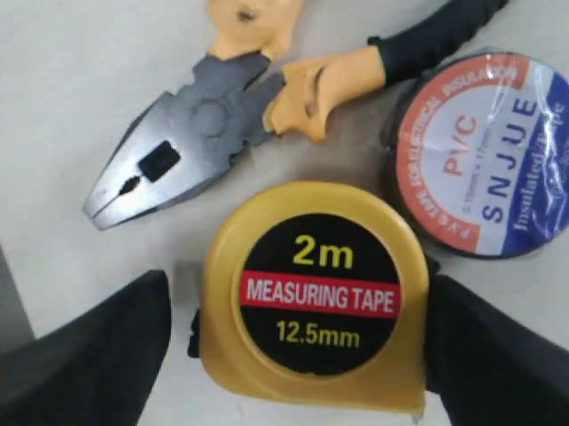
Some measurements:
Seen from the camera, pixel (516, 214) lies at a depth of 11.4 cm.
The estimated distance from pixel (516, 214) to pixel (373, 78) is 5.1 cm.
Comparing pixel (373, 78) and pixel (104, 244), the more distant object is pixel (104, 244).
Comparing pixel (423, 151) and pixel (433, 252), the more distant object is pixel (433, 252).
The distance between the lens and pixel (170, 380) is 14.1 cm.
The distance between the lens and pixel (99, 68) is 13.1 cm.
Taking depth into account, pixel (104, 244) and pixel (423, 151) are 9.8 cm apart.
